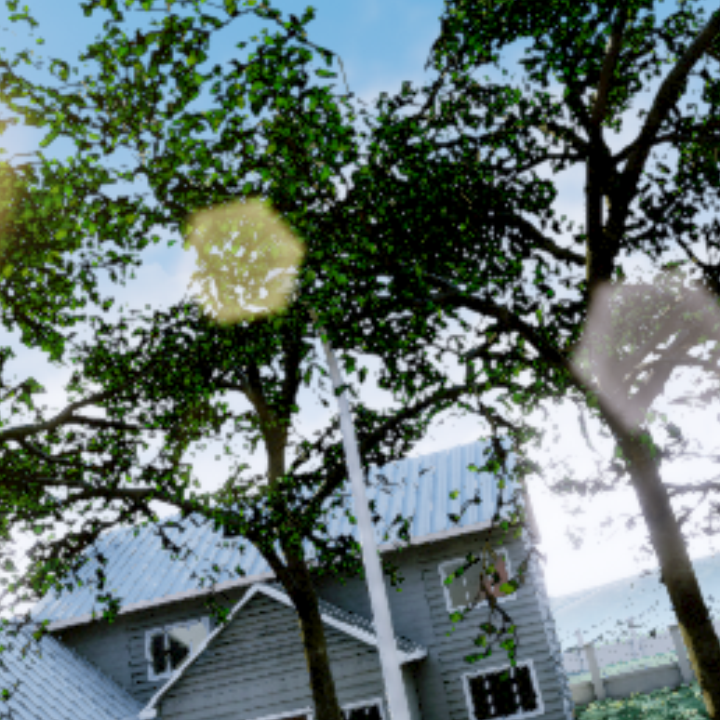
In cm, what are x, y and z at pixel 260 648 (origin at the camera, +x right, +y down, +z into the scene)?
(-241, 729, 2364)

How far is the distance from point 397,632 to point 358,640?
3012 mm

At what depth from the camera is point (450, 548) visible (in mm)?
26057

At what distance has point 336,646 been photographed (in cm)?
2321

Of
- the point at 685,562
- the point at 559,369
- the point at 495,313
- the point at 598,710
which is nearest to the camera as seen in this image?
the point at 559,369

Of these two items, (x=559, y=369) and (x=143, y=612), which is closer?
(x=559, y=369)

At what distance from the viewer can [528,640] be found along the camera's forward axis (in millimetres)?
24934

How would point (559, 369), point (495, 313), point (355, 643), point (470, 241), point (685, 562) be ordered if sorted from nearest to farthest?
1. point (559, 369)
2. point (495, 313)
3. point (685, 562)
4. point (470, 241)
5. point (355, 643)

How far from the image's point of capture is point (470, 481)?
2846cm

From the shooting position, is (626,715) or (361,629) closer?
(361,629)

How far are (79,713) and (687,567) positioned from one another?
17.5 m

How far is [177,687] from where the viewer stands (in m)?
23.9

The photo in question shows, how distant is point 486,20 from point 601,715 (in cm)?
2766

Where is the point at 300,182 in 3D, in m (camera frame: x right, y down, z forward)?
(-0.57, -1.82, 8.98)

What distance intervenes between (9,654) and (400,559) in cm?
1073

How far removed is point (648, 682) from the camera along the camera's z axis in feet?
113

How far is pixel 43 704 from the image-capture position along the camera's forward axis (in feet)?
76.7

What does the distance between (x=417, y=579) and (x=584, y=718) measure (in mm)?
9132

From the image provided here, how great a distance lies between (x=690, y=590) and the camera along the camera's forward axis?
41.1 feet

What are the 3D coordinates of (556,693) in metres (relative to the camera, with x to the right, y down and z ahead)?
(5.41, 8.89, 24.43)

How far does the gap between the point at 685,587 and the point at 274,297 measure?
25.6ft

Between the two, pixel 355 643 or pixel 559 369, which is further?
pixel 355 643

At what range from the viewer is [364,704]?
74.4ft
